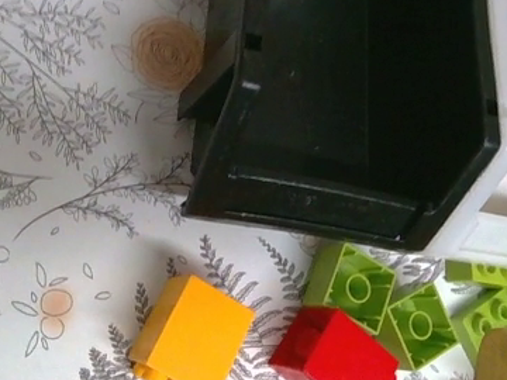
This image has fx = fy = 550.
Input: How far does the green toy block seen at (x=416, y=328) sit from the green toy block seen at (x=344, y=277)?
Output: 4.8 centimeters
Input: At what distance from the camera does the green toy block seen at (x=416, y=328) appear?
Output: 26.5 centimeters
